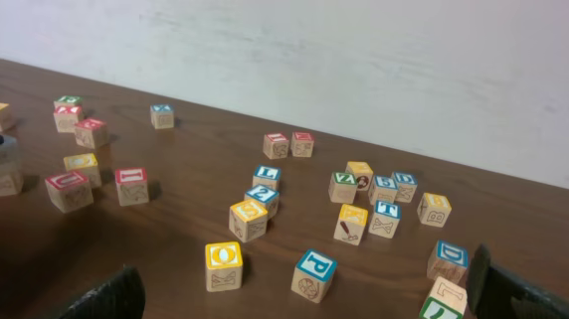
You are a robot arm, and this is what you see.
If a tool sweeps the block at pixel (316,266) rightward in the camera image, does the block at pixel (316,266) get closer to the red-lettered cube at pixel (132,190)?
no
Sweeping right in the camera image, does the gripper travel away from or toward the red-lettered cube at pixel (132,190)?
away from
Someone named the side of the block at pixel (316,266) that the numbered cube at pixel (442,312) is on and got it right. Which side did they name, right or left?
right
